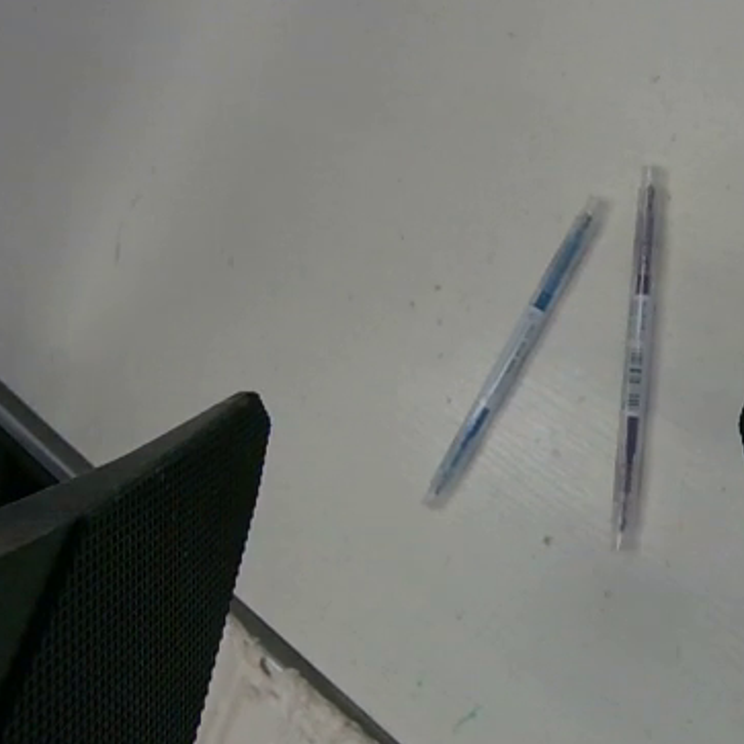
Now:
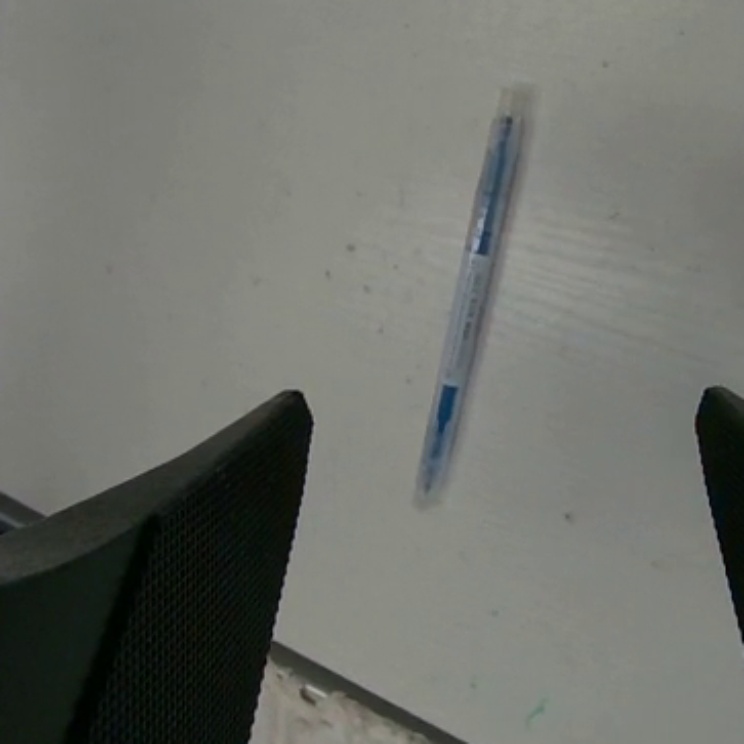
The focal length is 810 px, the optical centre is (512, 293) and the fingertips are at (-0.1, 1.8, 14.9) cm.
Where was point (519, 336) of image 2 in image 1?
[549, 382]
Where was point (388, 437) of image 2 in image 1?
[418, 442]
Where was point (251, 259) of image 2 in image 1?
[351, 280]
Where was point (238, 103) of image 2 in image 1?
[386, 163]
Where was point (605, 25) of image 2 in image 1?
[676, 171]
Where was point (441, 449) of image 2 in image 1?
[460, 460]
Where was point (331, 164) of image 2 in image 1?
[443, 222]
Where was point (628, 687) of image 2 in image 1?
[555, 707]
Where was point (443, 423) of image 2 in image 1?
[468, 438]
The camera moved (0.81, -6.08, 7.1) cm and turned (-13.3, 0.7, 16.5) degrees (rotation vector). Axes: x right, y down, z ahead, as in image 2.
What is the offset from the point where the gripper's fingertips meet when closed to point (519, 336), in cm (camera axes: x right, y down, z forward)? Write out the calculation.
In image 1: (549, 382)
Lens distortion: small
With the camera's turn undone = (549, 382) rotated by (13.3, -0.7, -16.5) degrees = (536, 183)
Shift in y = 183 - 336 = -153 px
Pixels from centre = 183 - 293 = -110 px
Depth = (focal length * move down - pixels from centre * move ahead) / shift = (810 * (-6.08) - (-110) * 7.1) / (-153) = (-4924.8 - (-781)) / (-153) = -4143.8 / (-153) = 27.1 cm
Right of the camera = (x - centre x) * depth / focal length = (519 - 512) * 27.1 / 810 = 0.2 cm
Down from the camera = (y - centre y) * depth / focal length = (336 - 293) * 27.1 / 810 = 1.4 cm
Offset = (right, down, depth) - fingertips = (0.2, 1.4, 27.1) - (-0.1, 1.8, 14.9) = (0.3, -0.4, 12.2) cm
Between the fingers? no
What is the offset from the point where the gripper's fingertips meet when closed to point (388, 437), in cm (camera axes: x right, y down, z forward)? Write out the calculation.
In image 1: (418, 442)
Lens distortion: small
With the camera's turn undone = (418, 442) rotated by (13.3, -0.7, -16.5) degrees = (429, 276)
Shift in y = 276 - 437 = -161 px
Pixels from centre = 276 - 293 = -17 px
Depth = (focal length * move down - pixels from centre * move ahead) / shift = (810 * (-6.08) - (-17) * 7.1) / (-161) = (-4924.8 - (-120.7)) / (-161) = -4804.1 / (-161) = 29.8 cm
Right of the camera = (x - centre x) * depth / focal length = (388 - 512) * 29.8 / 810 = -4.6 cm
Down from the camera = (y - centre y) * depth / focal length = (437 - 293) * 29.8 / 810 = 5.3 cm
Offset = (right, down, depth) - fingertips = (-4.6, 5.3, 29.8) - (-0.1, 1.8, 14.9) = (-4.5, 3.5, 14.9) cm
Between the fingers? no
